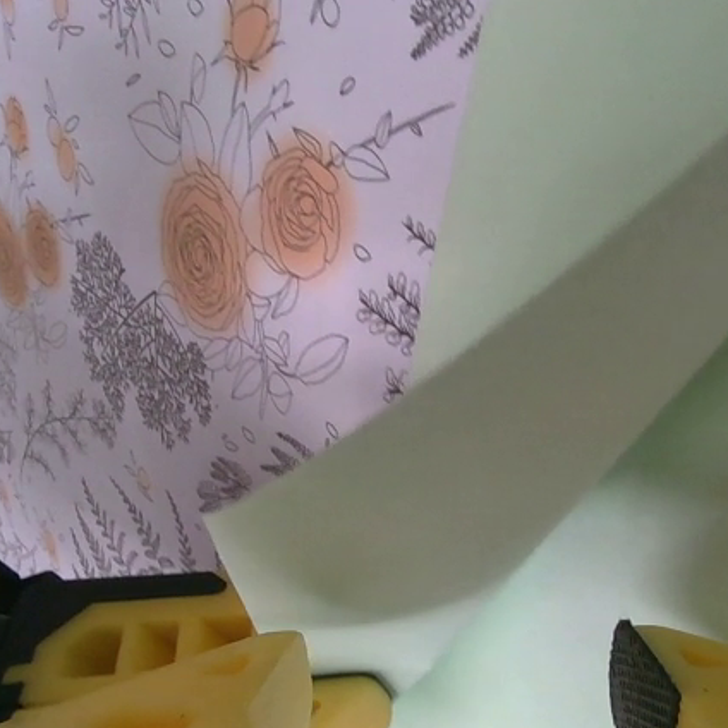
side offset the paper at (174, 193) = left by 7.2 cm
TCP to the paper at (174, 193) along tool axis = 10.6 cm
